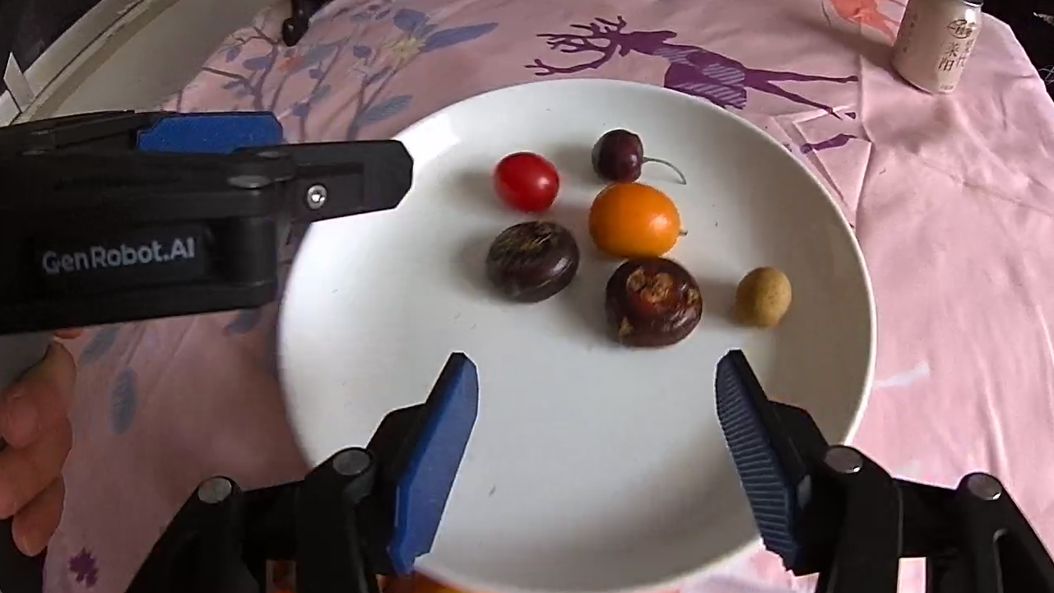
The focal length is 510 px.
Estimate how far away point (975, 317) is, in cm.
21.2
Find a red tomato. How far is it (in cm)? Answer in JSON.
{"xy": [526, 181], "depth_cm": 24.1}
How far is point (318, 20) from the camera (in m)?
0.453
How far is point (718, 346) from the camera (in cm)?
21.0
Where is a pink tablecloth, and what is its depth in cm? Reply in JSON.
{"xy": [978, 273], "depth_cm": 22.8}
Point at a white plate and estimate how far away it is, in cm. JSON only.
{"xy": [820, 223], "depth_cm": 22.1}
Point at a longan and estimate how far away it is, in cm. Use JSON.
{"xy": [764, 298], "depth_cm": 20.1}
